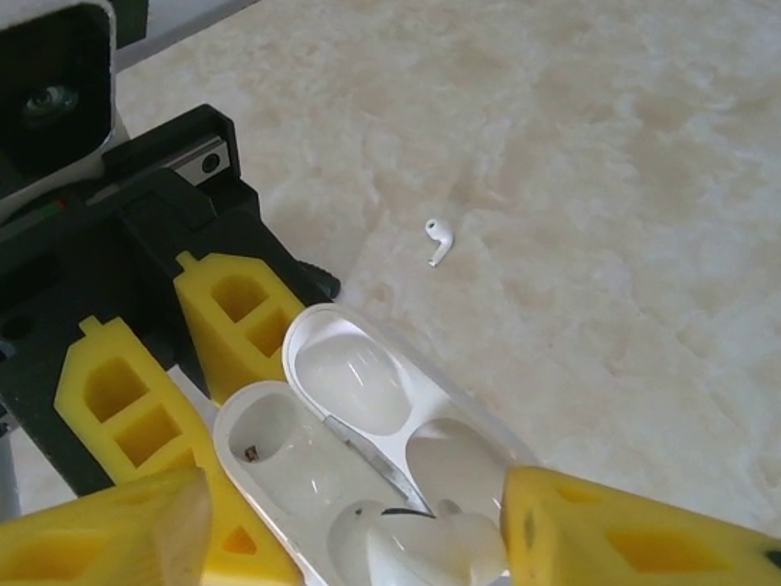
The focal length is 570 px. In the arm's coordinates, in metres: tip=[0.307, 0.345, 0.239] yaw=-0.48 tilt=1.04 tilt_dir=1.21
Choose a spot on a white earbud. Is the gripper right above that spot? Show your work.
White earbud: pixel (436, 228)
Spot straight below the gripper: (367, 505)
Error right in the picture: about 0.014 m
Error up in the picture: about 0.208 m
Picture right, in the arm's axes = (cos(yaw), sin(yaw)) = (cos(-0.48), sin(-0.48)) = (0.887, -0.462)
Picture up, in the arm's axes = (-sin(yaw), cos(yaw)) = (0.462, 0.887)
Move = error right * picture right + error up * picture up = 0.014 * (0.887, -0.462) + 0.208 * (0.462, 0.887) = (0.109, 0.178) m
New position = tip + move = (0.307, 0.345) + (0.109, 0.178) = (0.416, 0.523) m
Distance to move = sqrt(0.109^2 + 0.178^2) = 0.209 m
Lined up (within 0.02 m)? 0.209 >= 0.02, so no
